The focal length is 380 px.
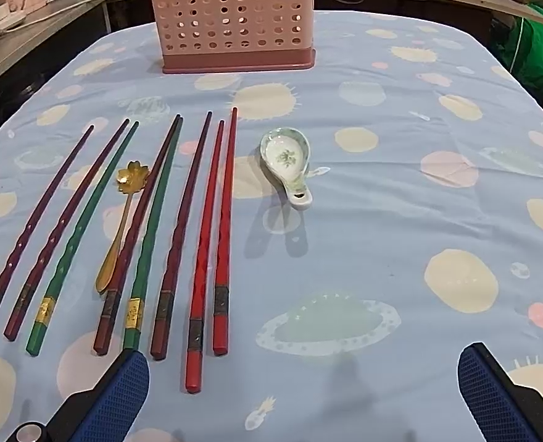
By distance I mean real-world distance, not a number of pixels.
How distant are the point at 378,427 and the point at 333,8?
3.125 feet

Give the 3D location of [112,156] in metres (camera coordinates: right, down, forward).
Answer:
(-0.144, -0.059, 0.322)

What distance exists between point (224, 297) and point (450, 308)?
0.128m

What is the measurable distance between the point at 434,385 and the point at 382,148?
19.5cm

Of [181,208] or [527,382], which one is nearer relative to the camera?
[527,382]

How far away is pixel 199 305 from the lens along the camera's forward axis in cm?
20.5

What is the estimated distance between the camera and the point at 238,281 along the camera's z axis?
22.0cm

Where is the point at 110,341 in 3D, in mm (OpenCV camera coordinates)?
(-92, 66, 195)

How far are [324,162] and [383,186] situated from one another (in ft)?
0.164

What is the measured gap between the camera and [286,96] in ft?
1.198

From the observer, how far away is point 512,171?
275mm

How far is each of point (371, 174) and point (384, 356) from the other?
143mm

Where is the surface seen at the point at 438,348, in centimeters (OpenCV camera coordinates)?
(8.7, 6.7, 17.9)

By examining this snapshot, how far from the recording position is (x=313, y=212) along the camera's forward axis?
10.04 inches

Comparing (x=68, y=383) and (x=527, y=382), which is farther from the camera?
(x=68, y=383)

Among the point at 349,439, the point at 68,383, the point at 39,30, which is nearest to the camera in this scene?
the point at 349,439

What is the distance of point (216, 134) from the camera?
1.074 feet

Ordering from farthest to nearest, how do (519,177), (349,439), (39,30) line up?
(39,30)
(519,177)
(349,439)

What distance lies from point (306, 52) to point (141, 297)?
1.076 feet

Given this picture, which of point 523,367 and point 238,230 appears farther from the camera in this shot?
point 238,230

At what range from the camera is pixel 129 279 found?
0.733 feet

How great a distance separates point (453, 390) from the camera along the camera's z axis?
0.162 meters

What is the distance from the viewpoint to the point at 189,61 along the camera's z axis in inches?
16.86
